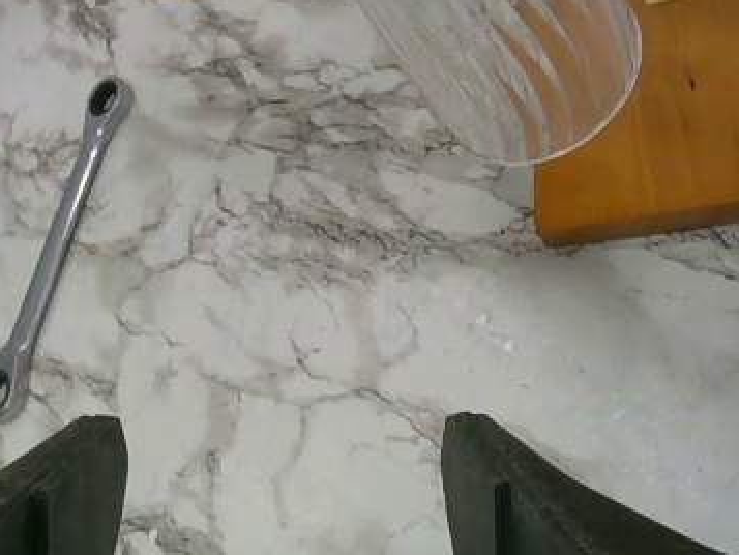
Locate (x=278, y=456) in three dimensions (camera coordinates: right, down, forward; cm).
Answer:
(-4.4, 8.6, 38.4)

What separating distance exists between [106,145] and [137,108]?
3.1 centimetres

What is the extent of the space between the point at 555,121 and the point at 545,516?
131mm

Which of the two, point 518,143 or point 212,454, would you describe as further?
point 212,454

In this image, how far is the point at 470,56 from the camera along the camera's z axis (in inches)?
7.39

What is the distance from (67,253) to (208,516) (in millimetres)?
209

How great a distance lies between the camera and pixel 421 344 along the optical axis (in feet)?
1.21

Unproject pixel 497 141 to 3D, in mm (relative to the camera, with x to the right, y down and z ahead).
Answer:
(32, -34, 209)

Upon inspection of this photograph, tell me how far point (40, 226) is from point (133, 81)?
4.49 inches

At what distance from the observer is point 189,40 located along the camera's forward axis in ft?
1.69

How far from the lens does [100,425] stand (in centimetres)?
13.3

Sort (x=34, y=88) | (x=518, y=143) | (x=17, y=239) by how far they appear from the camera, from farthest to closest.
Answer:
1. (x=34, y=88)
2. (x=17, y=239)
3. (x=518, y=143)

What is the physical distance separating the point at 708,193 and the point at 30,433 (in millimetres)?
388

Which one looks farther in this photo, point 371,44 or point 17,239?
point 17,239

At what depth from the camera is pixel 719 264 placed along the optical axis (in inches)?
12.54

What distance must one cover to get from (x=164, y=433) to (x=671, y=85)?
29.1 cm

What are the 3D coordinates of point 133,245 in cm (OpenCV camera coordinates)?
(-14.1, -1.9, 48.0)

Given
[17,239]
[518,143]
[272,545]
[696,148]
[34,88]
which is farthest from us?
[34,88]

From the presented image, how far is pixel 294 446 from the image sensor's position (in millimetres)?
381

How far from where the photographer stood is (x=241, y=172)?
455 millimetres

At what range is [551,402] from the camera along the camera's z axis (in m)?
0.33

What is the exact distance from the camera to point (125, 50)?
1.788 ft

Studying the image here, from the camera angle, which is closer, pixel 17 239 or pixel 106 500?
pixel 106 500
